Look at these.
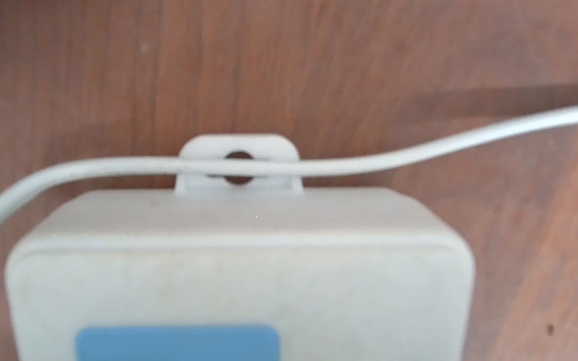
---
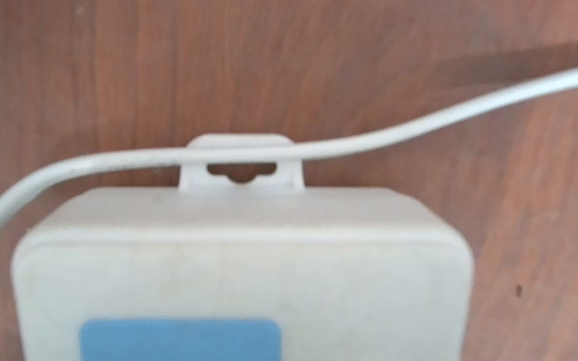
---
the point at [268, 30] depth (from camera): 7.5 centimetres
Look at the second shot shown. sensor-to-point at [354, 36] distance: 7.7 centimetres
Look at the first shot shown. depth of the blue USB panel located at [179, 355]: 6.1 centimetres
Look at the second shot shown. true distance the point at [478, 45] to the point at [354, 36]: 2.7 centimetres
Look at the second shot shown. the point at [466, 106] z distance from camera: 8.3 centimetres
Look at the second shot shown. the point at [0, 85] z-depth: 7.1 centimetres
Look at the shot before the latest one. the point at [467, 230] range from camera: 9.5 centimetres
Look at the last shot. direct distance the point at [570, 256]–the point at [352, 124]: 6.6 centimetres
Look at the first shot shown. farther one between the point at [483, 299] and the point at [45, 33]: the point at [483, 299]
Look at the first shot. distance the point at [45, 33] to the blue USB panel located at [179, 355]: 6.5 centimetres
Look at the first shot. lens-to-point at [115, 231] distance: 5.9 centimetres
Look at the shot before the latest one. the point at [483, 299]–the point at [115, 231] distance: 9.3 centimetres
